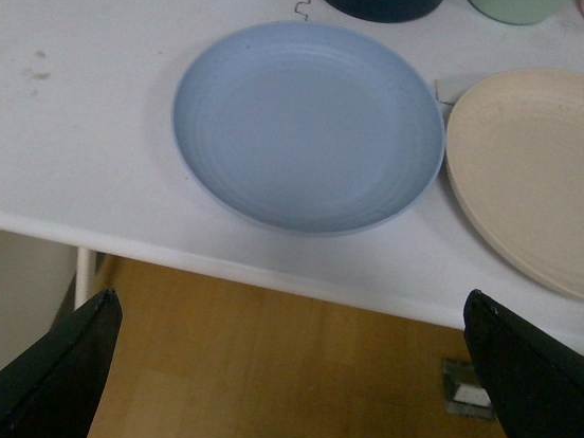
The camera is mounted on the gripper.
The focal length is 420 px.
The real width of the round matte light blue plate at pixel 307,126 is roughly 8.6 in.
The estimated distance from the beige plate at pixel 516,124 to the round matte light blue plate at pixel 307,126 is 7.4 in.
